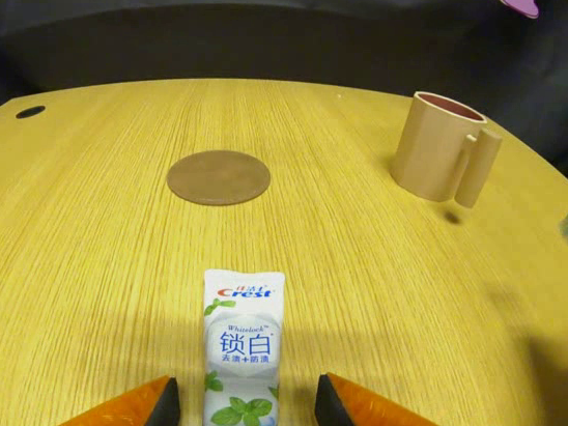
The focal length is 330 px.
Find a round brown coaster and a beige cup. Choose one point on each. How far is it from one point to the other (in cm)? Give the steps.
Round brown coaster: at (216, 177), depth ~ 29.1 cm
Beige cup: at (446, 143), depth ~ 23.7 cm
Offset across the image ~ 20.2 cm
Depth offset = 29.1 - 23.7 = 5.4 cm
Distance = sqrt(offset across the image**2 + depth offset**2) = sqrt(20.2**2 + 5.4**2) = 20.9 cm
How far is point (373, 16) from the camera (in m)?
0.423
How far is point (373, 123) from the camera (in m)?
0.431
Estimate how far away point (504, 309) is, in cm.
19.4
